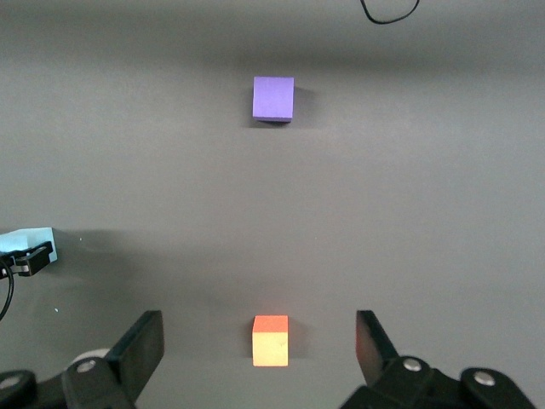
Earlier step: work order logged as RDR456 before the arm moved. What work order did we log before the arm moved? RDR456
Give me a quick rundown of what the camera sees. A plain grey surface with a purple block near the top and an orange-and-yellow block near the bottom, between two dark gripper fingers. At the left edge there's a light blue boxy object with a black fitting and cable. Another bit of dark cable shows at the top right.
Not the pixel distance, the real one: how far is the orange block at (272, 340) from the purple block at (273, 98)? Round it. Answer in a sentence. I'd say 40 cm.
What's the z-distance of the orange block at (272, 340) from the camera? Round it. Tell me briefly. 56 cm from the camera.
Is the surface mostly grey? Yes, mostly grey.
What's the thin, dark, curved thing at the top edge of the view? It looks like a piece of cable.
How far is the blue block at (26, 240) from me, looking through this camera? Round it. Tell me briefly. Close to 55 cm.
